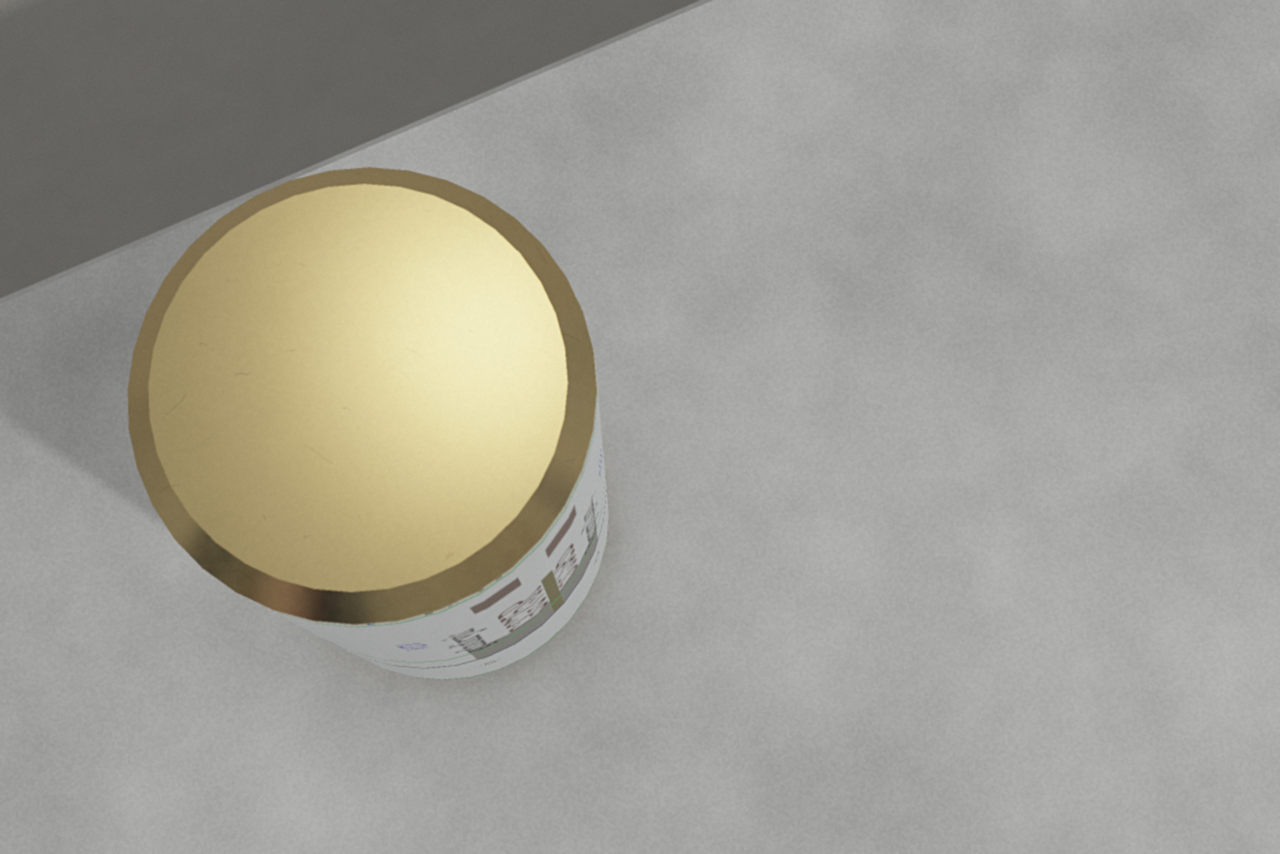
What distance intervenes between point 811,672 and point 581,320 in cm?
13.3

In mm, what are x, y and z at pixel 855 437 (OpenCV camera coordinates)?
(45, 2, 368)

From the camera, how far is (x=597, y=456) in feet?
0.88

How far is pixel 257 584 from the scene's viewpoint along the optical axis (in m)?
0.24

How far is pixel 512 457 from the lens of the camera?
0.24 meters

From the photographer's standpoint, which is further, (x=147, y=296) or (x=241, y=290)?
(x=147, y=296)

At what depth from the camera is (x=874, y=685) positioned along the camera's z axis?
35.7cm

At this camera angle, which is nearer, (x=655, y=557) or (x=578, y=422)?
(x=578, y=422)

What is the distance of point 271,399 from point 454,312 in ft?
0.09

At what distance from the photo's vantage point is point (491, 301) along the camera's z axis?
247mm

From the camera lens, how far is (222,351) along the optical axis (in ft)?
0.81

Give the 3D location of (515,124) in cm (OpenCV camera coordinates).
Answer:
(-2.7, -6.5, 38.2)

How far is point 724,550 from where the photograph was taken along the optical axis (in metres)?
0.36

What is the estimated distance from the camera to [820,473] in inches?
14.42

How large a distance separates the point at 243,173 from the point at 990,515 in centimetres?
53.2

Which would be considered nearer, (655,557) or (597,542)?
(597,542)

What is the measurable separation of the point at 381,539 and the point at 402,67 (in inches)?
22.57

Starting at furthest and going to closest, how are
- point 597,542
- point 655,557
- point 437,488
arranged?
point 655,557 → point 597,542 → point 437,488

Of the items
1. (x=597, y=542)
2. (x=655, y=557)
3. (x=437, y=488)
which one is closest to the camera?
(x=437, y=488)

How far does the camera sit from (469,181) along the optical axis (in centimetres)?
37.9

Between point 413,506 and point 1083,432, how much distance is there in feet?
0.58

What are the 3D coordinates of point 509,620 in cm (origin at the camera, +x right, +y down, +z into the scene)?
(-2.1, 3.2, 28.9)
